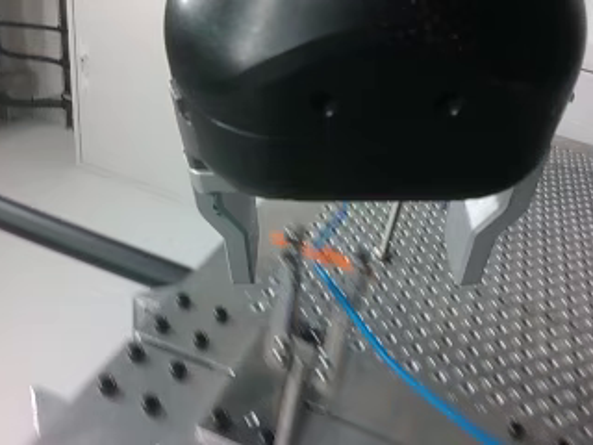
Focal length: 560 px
the spot at pixel column 432, row 264 camera range: 51.8 cm
the spot at pixel column 165, row 97 z-depth: 169.1 cm
depth to the spot at pixel column 428, row 340: 42.7 cm
the spot at pixel column 432, row 264 → the spot at pixel column 186, row 356 length: 25.2 cm
point-to-point distance the spot at pixel column 299, row 254–the spot at pixel column 428, row 340: 25.6 cm
the spot at pixel column 89, row 151 or the spot at pixel column 139, row 419 farther away: the spot at pixel column 89, row 151
